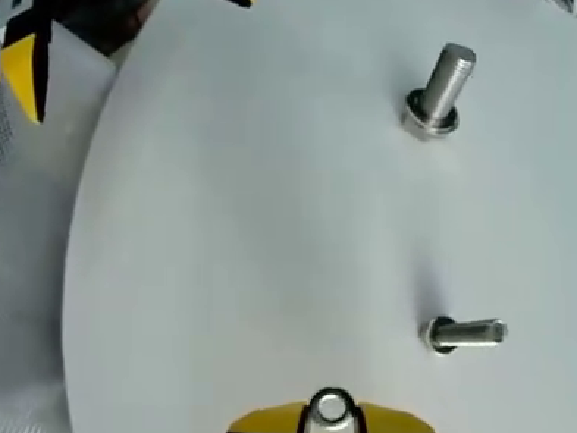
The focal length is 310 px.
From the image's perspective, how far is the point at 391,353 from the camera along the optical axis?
5.47 inches

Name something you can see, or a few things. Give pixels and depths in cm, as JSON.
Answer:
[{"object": "small bolt", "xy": [467, 333], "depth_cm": 10.1}, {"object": "washer", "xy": [332, 407], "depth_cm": 11.4}]

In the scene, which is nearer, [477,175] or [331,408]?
[331,408]

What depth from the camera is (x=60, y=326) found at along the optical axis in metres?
0.179

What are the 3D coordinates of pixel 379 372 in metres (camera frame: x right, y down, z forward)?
(0.045, 0.076, 0.136)

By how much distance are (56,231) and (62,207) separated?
0.019m

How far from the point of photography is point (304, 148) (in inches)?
7.43

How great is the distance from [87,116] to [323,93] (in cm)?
20.4

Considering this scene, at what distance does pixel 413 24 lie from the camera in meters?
0.245

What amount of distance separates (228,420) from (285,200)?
0.405ft

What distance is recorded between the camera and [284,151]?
0.189 m

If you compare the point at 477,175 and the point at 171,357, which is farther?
the point at 477,175

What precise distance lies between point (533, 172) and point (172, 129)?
10.24 inches

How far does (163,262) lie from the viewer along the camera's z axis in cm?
16.8

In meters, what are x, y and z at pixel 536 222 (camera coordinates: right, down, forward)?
(0.163, -0.004, 0.160)

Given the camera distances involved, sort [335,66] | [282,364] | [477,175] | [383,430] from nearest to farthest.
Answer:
[383,430], [282,364], [477,175], [335,66]

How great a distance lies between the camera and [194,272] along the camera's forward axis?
0.539 ft

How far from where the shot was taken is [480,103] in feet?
0.658
